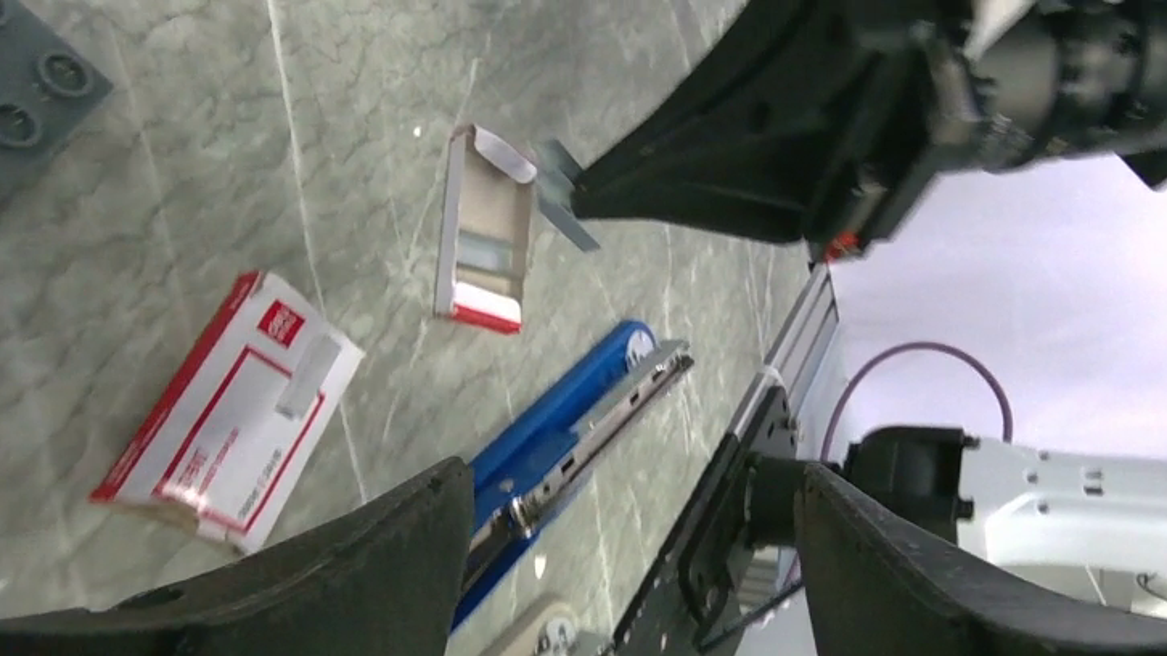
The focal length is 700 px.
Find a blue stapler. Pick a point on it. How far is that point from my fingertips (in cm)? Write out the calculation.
Where the fingertips would meet: at (632, 471), depth ≈ 14.9 cm
Blue stapler: at (532, 467), depth ≈ 26.4 cm
Forward = object depth − fingertip depth = 26.4 − 14.9 = 11.5 cm
Right of the fingertips ≈ -4.3 cm
Down from the fingertips ≈ 1.2 cm
Straight-line distance = √(forward² + right² + down²) = √(11.5² + (-4.3)² + 1.2²) = 12.3 cm
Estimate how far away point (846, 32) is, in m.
0.159
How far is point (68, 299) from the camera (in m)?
0.156
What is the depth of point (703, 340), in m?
0.447
